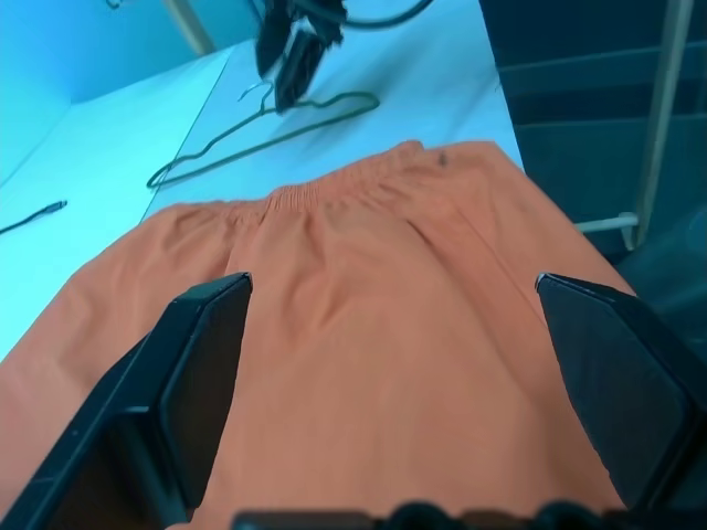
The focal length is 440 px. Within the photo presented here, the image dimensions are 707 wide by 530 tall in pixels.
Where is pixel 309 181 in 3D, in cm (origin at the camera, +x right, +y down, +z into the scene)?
(-3.6, -7.2, 35.7)

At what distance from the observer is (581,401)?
87 mm

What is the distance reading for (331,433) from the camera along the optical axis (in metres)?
0.219

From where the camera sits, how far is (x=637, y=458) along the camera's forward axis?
0.229 feet

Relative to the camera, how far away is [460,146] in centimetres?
30.2

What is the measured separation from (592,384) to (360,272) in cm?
18.9

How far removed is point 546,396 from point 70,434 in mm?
186

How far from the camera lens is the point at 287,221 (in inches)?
13.13

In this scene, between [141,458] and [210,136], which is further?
[210,136]

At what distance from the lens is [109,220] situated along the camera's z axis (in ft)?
1.605

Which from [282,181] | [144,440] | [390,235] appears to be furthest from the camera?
[282,181]

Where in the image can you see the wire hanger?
(265, 123)

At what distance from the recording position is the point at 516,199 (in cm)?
25.4

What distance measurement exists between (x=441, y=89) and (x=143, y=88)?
58.9cm

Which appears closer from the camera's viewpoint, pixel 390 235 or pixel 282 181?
pixel 390 235

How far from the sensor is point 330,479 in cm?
20.5

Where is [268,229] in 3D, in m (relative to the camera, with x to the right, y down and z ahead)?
(-0.065, -0.030, 0.332)

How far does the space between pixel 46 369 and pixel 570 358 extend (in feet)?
1.218
